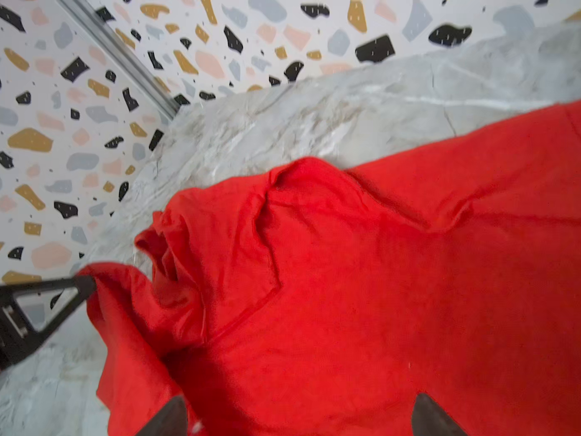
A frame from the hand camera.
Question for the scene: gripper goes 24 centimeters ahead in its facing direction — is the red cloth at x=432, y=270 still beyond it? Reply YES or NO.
NO.
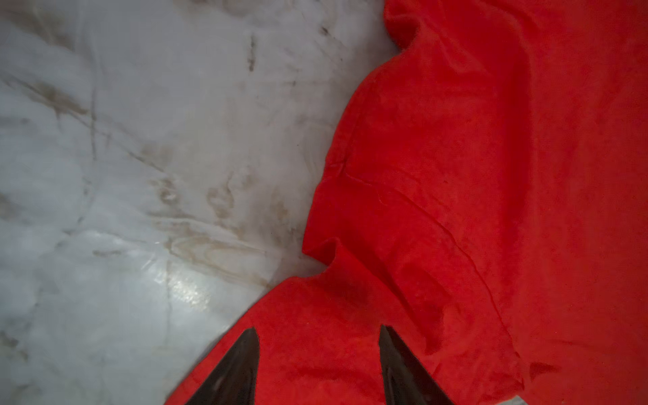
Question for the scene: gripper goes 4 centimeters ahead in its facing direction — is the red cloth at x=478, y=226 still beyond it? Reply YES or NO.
YES.
